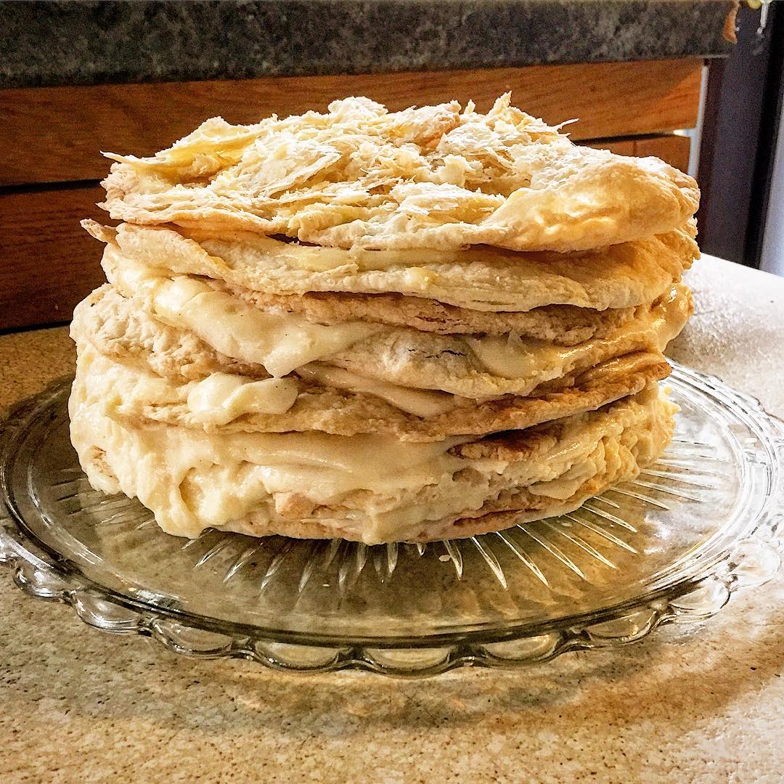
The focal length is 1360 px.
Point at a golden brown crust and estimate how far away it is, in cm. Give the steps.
Location: (421, 273)
Edges: (106, 258), (679, 277)
Size in the image = sqrt((679 - 106)^2 + (277 - 258)^2) = 573 px
True size: about 19.8 cm
Depth = focal length * true size / size in the image = 1360 * 19.8 / 573 = 47.0 cm
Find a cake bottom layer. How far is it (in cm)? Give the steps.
Location: (365, 474)
Edges: (88, 474), (662, 451)
Size in the image = sqrt((662 - 88)^2 + (474 - 451)^2) = 574 px
True size: about 20.6 cm
Depth = focal length * true size / size in the image = 1360 * 20.6 / 574 = 48.8 cm
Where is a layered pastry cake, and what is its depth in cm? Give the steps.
Location: (380, 321)
Edges: (79, 359), (686, 288)
Size in the image = sqrt((686 - 79)^2 + (359 - 288)^2) = 611 px
True size: about 21.6 cm
Depth = focal length * true size / size in the image = 1360 * 21.6 / 611 = 48.1 cm
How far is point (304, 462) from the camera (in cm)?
47.5
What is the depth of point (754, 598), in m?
0.49
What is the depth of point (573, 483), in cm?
50.0
